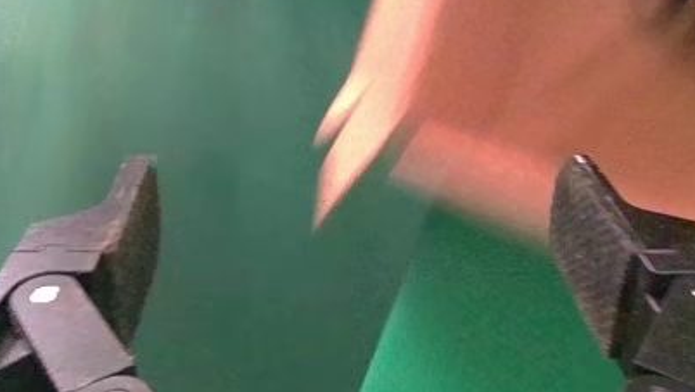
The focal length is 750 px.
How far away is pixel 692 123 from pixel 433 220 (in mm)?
118

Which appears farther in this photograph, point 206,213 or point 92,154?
point 92,154

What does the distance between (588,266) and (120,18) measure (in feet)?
5.428

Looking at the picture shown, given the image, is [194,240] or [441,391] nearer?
[441,391]

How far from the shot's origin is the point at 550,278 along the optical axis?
30.5 cm

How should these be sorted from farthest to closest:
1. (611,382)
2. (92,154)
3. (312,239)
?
(92,154)
(312,239)
(611,382)

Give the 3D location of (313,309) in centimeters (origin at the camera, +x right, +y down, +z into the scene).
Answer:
(-5.7, 18.7, 125.6)

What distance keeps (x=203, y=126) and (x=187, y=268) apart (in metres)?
0.280

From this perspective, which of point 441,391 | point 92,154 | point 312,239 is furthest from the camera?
point 92,154

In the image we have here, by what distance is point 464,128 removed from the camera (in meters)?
0.313

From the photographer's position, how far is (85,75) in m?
1.743

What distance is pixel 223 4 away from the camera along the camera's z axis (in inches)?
55.70

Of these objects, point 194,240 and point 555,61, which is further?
point 194,240

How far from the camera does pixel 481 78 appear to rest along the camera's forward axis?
31.3cm

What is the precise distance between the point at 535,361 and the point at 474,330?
30 mm

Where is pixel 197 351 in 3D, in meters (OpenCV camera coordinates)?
(-0.290, 0.299, 1.456)

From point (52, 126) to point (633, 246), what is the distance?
74.21 inches

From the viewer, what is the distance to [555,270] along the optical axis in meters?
0.304

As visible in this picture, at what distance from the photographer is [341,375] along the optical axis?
1211 millimetres

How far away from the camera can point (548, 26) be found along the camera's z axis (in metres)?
0.307

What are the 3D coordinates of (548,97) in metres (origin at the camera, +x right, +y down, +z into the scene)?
(0.081, -0.040, 0.308)

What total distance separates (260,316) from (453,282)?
3.412 ft

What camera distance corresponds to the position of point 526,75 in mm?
314
